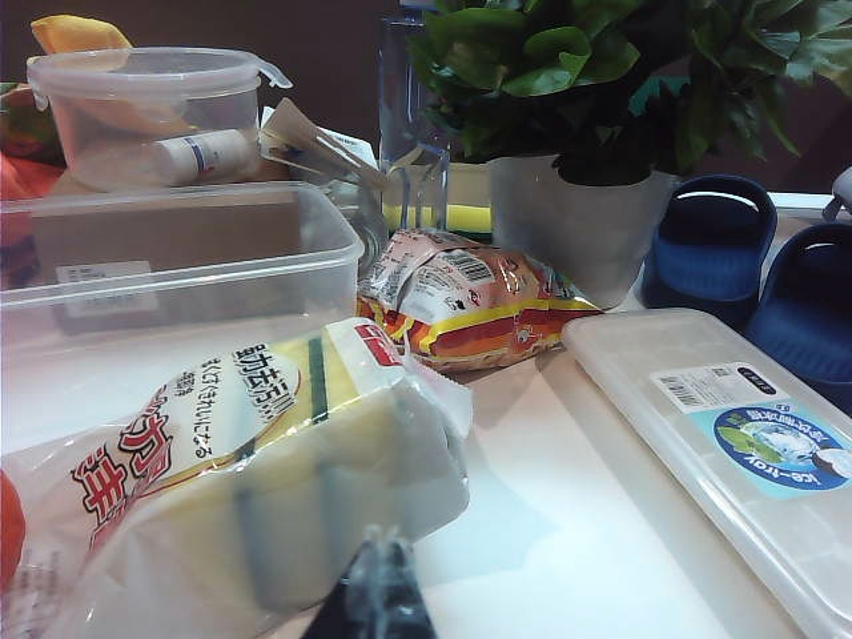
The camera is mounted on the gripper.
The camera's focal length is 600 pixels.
Q: To center the potted plant on the gripper's axis, what sideways and vertical motion is required? Roughly is fine.
A: right 8 cm / up 6 cm
Q: Compute the distance along the gripper's forward axis from the finger tips to the potted plant. Roughly is fine.
A: 26 cm
Q: What's the horizontal offset of the box seen at (143, 302) from the tool tip in this view? Roughly is fine.
A: left 14 cm
Q: Measured only along the gripper's pointing direction, how far away from the fingertips is the box seen at (143, 302)? Roughly is fine.
A: 20 cm
